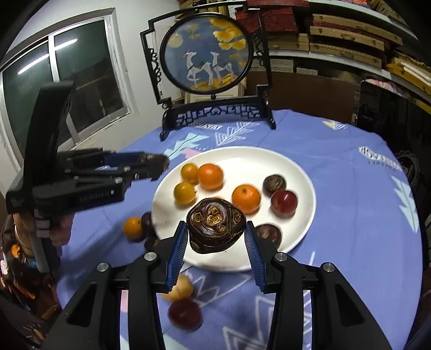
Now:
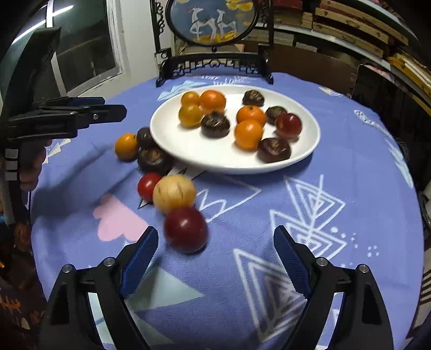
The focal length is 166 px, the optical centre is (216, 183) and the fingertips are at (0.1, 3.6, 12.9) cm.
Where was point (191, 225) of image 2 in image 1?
[188, 315]
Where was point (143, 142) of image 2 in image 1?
[147, 229]
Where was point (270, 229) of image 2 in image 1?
[254, 312]
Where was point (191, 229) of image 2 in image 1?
[188, 318]
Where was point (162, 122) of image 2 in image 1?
[164, 202]
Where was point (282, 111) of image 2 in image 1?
[279, 183]
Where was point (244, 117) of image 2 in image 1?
[238, 200]
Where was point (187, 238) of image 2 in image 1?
[185, 322]
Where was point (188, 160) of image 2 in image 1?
[187, 261]
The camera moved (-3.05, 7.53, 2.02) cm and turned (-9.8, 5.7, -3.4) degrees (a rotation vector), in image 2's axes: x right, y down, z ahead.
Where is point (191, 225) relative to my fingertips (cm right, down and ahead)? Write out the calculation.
In image 1: (188, 315)
Lens distortion: too large to triangulate
Depth by eye: about 11.7 cm
Right of the camera = (x - centre x) * depth / focal length = (191 - 216) * 11.7 / 166 = -1.8 cm
Down from the camera = (y - centre y) * depth / focal length = (225 - 183) * 11.7 / 166 = 3.0 cm
Offset = (right, down, depth) - fingertips = (-1.8, 3.0, 11.7) - (0.1, 3.6, 12.9) = (-1.9, -0.6, -1.2) cm
Between the fingers? yes
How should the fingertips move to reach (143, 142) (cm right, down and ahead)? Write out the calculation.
In image 1: (147, 229)
Lens distortion: too large to triangulate
Depth by eye: about 19.8 cm
Right of the camera: about -9.6 cm
Down from the camera: about -5.3 cm
Offset = (right, down, depth) - fingertips = (-9.6, -5.3, 19.8) - (0.1, 3.6, 12.9) = (-9.7, -8.9, 6.9) cm
Between the fingers? no
